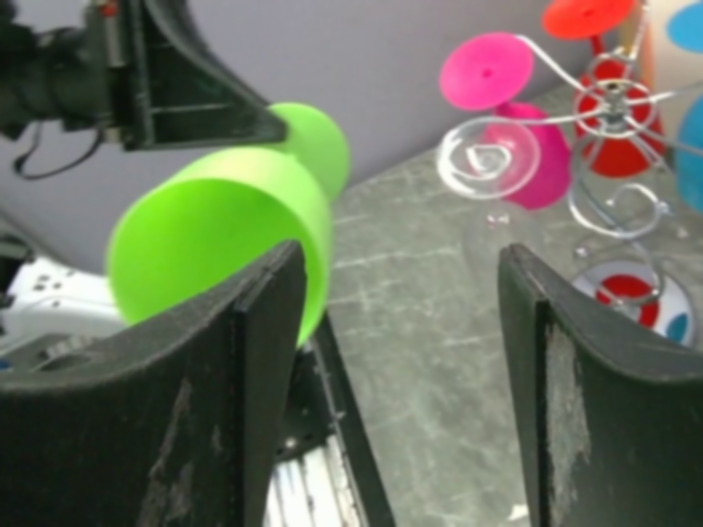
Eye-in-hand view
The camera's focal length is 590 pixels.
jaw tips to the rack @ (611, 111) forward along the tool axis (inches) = 8.6
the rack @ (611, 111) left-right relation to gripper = right
